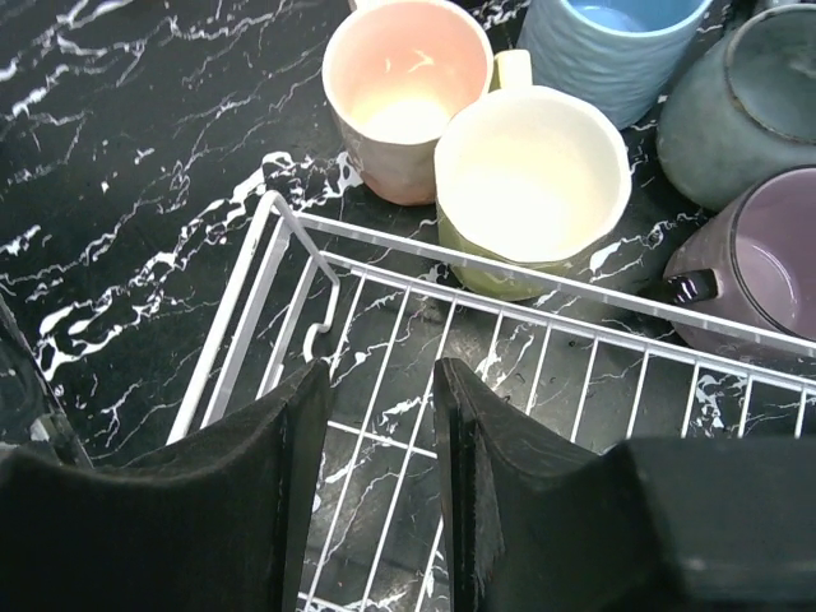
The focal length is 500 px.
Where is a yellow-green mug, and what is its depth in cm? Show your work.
Location: (529, 185)
Endpoints: (435, 150), (627, 202)
Size in pixels = sqrt((627 - 435)**2 + (202 - 150)**2) = 199 px
True size ~ 8.4 cm
Distance from the camera = focal length * true size / size in pixels = 500 * 8.4 / 199 = 21.1 cm
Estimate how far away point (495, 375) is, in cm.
30.7
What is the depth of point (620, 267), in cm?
31.7
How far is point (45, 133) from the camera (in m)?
0.36
